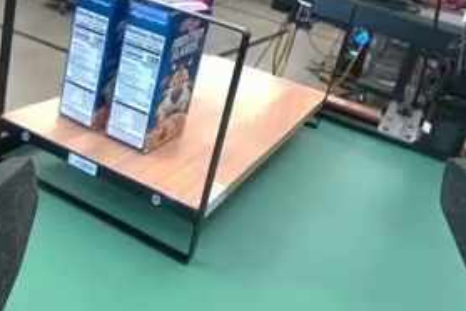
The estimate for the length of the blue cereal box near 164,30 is 0.117 meters.
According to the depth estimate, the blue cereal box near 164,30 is 0.412 meters from the camera.
